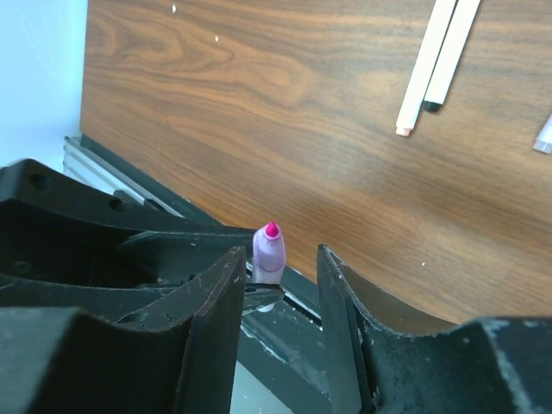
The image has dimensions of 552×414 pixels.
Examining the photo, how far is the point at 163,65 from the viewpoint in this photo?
429 mm

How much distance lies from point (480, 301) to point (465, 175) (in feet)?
0.305

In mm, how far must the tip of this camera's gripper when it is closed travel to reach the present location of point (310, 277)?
194

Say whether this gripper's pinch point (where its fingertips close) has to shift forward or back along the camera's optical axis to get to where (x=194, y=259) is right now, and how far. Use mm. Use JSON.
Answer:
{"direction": "forward", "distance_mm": 33}

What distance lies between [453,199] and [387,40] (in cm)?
13.2

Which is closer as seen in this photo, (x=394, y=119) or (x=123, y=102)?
(x=394, y=119)

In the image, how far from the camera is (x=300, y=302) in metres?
0.346

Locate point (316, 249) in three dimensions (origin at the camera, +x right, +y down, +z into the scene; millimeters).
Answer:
(32, 36, 327)

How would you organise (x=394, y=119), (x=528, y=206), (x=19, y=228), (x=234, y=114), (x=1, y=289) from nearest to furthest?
1. (x=1, y=289)
2. (x=19, y=228)
3. (x=528, y=206)
4. (x=394, y=119)
5. (x=234, y=114)

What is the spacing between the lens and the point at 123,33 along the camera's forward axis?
47.3 centimetres

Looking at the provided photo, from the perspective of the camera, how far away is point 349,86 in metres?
0.285

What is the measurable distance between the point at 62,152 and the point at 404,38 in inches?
24.52

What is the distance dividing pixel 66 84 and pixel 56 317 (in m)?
0.681

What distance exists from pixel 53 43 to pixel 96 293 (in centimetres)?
58.3

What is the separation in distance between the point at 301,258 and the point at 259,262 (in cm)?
18.7

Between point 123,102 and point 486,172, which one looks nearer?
point 486,172

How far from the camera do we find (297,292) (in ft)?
1.139

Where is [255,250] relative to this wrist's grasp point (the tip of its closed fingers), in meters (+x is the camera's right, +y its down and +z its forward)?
(-0.011, -0.001, 0.003)

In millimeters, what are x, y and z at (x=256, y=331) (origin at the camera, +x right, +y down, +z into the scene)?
(-30, 135, 383)

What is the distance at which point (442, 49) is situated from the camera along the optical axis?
0.236 meters

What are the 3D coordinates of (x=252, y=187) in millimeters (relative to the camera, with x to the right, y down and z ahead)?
(-33, -27, 365)

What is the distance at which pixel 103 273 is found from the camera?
168 millimetres

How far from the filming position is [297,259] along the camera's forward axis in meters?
0.342

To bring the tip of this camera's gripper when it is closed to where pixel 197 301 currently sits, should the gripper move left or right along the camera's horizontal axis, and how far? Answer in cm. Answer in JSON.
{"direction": "left", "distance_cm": 2.0}

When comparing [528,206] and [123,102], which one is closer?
[528,206]

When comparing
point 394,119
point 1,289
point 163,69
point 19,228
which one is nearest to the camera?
point 1,289

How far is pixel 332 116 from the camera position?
0.977ft
